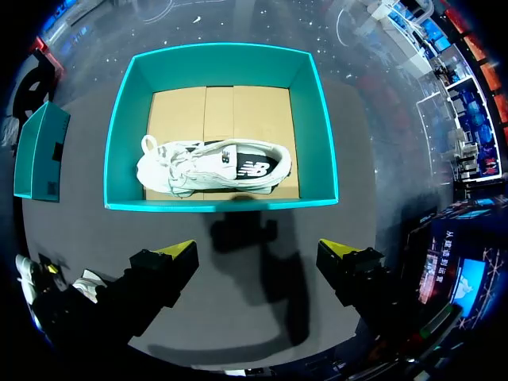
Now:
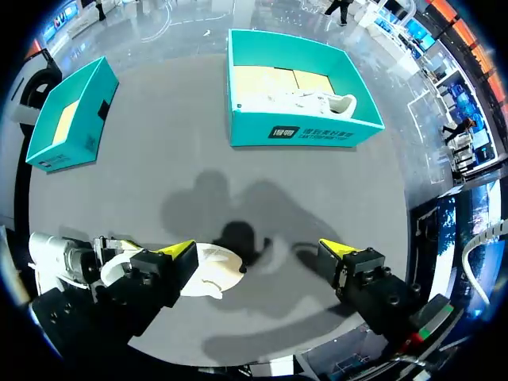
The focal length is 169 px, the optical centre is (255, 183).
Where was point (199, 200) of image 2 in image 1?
[123, 252]
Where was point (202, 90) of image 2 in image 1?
hidden
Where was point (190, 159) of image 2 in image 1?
[113, 215]
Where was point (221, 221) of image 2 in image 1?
hidden
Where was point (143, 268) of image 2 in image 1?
on the gripper
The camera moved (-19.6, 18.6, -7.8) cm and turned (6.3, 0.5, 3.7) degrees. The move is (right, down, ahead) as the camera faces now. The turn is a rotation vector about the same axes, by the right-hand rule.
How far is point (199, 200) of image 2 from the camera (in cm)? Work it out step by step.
In image 1: (123, 252)
Lens distortion: too large to triangulate
Estimated depth ≈ 34.6 cm
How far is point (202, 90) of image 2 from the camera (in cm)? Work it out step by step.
In image 1: hidden, so can't triangulate
Estimated depth ≈ 40.2 cm
